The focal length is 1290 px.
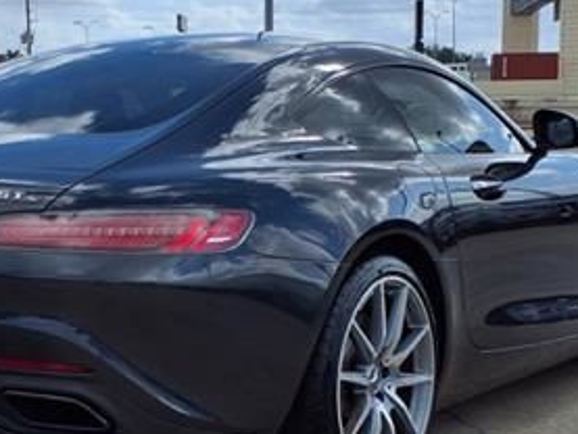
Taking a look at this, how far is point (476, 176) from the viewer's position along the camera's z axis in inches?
176

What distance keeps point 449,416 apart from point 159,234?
2032mm

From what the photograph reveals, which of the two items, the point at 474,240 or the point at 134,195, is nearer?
the point at 134,195

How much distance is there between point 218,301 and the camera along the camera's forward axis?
3.28 meters

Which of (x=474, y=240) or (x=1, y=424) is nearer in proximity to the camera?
(x=1, y=424)

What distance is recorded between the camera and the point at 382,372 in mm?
3905

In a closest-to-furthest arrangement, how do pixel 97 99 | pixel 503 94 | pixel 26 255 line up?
1. pixel 26 255
2. pixel 97 99
3. pixel 503 94

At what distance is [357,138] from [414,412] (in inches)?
34.4

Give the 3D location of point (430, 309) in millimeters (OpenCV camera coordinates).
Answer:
(446, 295, 4130)

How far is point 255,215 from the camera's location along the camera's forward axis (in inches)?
135

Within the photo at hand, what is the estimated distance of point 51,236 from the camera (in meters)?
3.22

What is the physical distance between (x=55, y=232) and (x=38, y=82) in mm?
1197

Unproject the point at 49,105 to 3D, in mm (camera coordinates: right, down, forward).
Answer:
(-756, -354, 4024)

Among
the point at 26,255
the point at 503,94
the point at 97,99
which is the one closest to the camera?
the point at 26,255

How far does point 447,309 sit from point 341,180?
0.70m

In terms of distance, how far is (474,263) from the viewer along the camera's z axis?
4345 millimetres

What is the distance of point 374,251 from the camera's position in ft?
12.7

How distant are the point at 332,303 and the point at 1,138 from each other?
109cm

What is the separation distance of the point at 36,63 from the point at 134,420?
1736mm

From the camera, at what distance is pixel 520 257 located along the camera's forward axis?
4.62 metres

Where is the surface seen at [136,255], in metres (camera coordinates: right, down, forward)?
(-0.38, 0.10, 3.22)

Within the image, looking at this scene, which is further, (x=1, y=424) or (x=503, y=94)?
(x=503, y=94)

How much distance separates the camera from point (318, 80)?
4142mm
